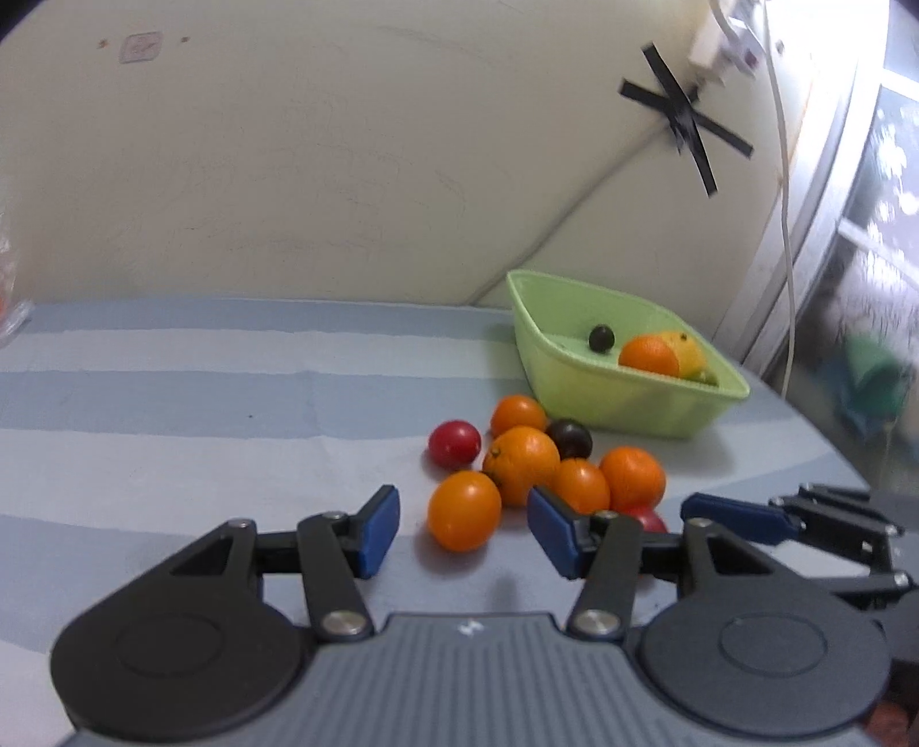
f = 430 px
A gripper closing on the small orange fruit at column 464, row 510 needs an opening of about 33 millimetres.
Of the green basket and the small orange fruit at column 464, row 510, nearest the camera position is the small orange fruit.
The 3D distance between the dark fruit at column 602, row 338 and the green basket at column 621, row 397 comes to 131 millimetres.
